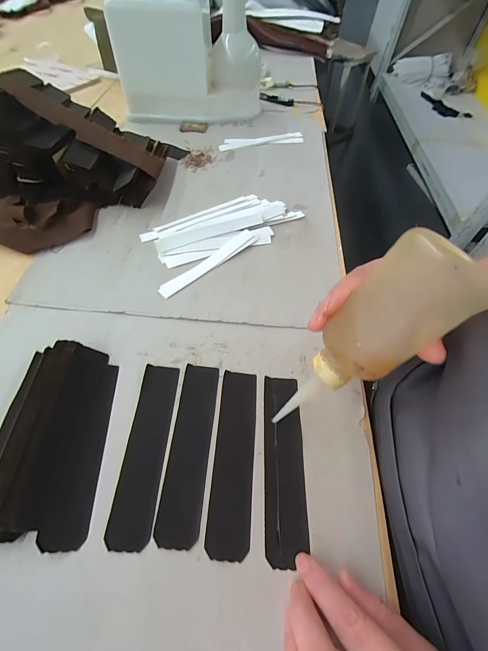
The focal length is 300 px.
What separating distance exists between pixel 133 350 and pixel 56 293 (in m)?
0.12

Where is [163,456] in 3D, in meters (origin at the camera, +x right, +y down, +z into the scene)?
(-0.067, 0.108, 0.250)

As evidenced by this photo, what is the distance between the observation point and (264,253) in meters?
0.38

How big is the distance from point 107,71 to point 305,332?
29.59 inches

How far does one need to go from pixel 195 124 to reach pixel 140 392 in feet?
1.69

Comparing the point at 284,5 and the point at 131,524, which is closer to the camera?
the point at 131,524

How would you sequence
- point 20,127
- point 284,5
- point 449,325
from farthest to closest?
point 284,5
point 20,127
point 449,325

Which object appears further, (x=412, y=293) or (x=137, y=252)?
(x=137, y=252)

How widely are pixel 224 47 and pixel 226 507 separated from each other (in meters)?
0.67

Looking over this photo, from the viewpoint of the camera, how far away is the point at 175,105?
1.760ft

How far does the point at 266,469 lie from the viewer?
0.24 meters

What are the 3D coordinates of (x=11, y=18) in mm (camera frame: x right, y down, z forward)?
(-652, -863, 849)

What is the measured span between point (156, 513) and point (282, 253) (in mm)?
304

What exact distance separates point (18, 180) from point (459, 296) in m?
0.50

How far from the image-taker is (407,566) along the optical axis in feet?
0.71

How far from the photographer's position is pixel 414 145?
5.988ft

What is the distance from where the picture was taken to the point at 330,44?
84.8 centimetres

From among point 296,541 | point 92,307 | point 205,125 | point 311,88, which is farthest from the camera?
point 311,88

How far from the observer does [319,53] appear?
830 mm

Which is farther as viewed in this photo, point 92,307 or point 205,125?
point 205,125

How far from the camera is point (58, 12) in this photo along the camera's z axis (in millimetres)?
949

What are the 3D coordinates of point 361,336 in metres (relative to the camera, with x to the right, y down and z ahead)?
(0.075, 0.007, 0.195)

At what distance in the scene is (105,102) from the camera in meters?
0.65
